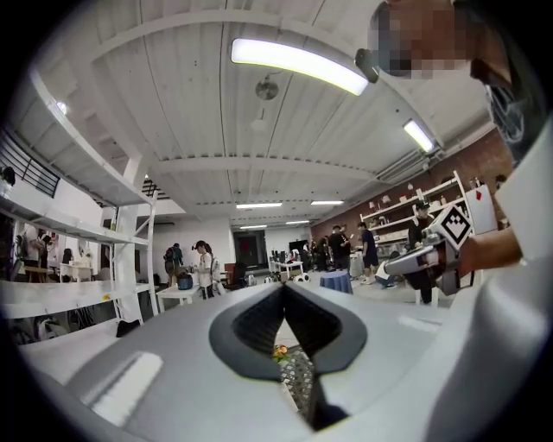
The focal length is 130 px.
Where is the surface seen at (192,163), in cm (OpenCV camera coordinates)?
(-140.2, -93.5, 181.3)

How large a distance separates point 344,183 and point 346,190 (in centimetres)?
56.4

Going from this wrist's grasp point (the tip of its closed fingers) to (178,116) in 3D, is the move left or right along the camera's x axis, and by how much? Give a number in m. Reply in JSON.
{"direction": "left", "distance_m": 1.234}

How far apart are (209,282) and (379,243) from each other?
4.545 m

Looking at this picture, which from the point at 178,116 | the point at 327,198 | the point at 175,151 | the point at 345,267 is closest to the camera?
the point at 178,116

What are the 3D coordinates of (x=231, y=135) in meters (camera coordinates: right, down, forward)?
(-0.672, -1.226, 1.630)

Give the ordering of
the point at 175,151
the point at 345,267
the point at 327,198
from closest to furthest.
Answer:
the point at 175,151, the point at 345,267, the point at 327,198

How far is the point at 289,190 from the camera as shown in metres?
3.605

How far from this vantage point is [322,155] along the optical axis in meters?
2.314

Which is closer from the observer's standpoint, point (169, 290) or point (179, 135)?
point (179, 135)

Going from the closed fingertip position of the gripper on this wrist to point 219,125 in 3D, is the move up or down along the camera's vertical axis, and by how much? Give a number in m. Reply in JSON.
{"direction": "up", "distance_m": 1.316}

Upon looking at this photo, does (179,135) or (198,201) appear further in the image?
(198,201)

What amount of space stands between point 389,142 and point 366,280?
335.1 centimetres

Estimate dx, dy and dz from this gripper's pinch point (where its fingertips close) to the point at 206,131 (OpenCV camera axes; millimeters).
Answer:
(-983, -1282, 1349)

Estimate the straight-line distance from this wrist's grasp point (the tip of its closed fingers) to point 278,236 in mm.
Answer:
5351

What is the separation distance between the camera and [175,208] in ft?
11.225

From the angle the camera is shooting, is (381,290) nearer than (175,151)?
No

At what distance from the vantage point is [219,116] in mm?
1297

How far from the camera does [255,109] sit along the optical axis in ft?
4.221

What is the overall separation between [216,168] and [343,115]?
211.6 cm

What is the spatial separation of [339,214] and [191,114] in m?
5.743

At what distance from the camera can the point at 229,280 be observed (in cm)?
388.4

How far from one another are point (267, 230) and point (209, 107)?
15.033 ft

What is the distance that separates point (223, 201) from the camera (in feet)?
12.181

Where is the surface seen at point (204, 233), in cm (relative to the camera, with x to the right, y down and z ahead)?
(-269.2, 48.9, 439.8)

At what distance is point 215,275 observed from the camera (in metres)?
2.041

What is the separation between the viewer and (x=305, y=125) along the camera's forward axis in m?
1.609
